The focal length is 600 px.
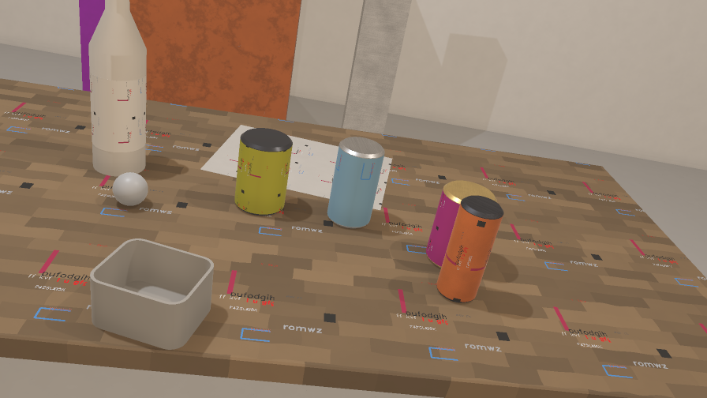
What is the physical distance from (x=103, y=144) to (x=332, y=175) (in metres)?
0.364

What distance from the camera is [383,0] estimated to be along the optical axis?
1998 mm

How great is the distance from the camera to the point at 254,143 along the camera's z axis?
2.702 ft

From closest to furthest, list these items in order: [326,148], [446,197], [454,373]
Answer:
[454,373]
[446,197]
[326,148]

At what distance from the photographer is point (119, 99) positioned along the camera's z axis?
2.765 feet

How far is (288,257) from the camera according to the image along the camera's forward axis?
0.792 m

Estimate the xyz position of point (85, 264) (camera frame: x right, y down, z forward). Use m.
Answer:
(-0.317, 0.078, 0.708)

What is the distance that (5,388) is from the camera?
4.150 feet

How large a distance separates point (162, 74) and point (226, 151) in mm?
890

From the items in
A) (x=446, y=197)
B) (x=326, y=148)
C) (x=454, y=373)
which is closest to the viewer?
(x=454, y=373)

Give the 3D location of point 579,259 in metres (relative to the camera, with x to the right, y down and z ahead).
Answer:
(0.348, 0.093, 0.923)

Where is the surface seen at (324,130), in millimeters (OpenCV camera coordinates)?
(-57, -136, 1196)

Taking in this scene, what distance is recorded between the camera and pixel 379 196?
39.00 inches

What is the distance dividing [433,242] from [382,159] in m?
0.137

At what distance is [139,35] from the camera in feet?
2.746

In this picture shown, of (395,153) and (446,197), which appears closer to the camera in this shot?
(446,197)

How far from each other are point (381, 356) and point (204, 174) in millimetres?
450

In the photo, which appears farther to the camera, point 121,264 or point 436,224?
point 436,224

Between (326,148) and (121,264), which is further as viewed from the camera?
(326,148)

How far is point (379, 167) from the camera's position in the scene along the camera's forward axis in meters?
0.852

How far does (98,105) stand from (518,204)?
0.698 meters

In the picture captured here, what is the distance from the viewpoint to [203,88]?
182.7 cm

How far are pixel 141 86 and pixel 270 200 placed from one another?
246 millimetres
